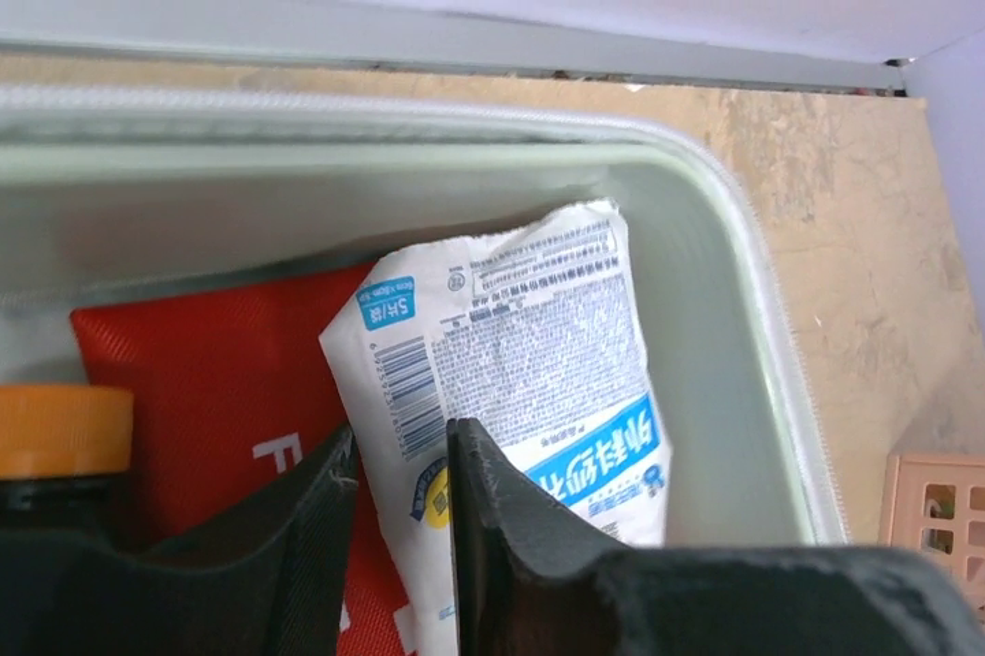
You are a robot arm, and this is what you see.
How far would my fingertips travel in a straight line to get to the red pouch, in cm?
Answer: ~5 centimeters
